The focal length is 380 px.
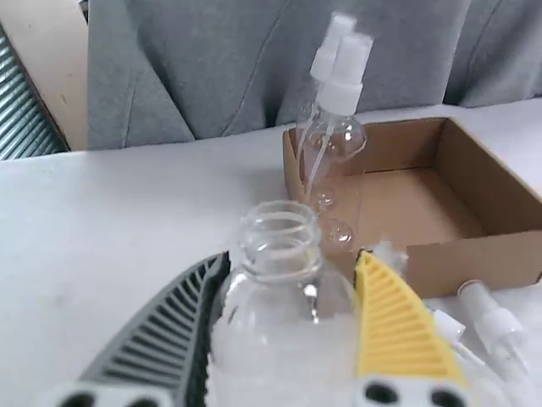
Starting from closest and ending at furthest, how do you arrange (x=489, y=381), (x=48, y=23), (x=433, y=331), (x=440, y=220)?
(x=433, y=331) < (x=489, y=381) < (x=440, y=220) < (x=48, y=23)

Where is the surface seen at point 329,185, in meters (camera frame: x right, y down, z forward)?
(0.040, -0.013, 0.268)

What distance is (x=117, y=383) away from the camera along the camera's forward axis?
76 mm

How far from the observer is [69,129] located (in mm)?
1100

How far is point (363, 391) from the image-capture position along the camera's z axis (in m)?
0.072

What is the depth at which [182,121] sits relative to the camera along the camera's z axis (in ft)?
1.385

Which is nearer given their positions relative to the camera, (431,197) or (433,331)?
(433,331)

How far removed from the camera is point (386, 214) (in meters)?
0.318

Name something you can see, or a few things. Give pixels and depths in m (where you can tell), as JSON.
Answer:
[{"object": "cardboard box", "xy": [474, 196], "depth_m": 0.318}, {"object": "clear bottle", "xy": [279, 280]}]

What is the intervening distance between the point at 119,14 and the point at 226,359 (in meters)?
0.354

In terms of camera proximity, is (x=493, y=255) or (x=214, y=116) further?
(x=214, y=116)

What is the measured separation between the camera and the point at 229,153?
0.430 m

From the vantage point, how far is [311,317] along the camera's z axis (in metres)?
0.095

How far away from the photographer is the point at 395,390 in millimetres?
72

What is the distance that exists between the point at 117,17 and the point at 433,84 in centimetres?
33.6

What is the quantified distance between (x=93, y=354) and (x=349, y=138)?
0.680ft

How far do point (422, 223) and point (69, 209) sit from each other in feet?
1.031

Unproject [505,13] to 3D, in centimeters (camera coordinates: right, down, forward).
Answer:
(24.1, -19.8, 39.4)
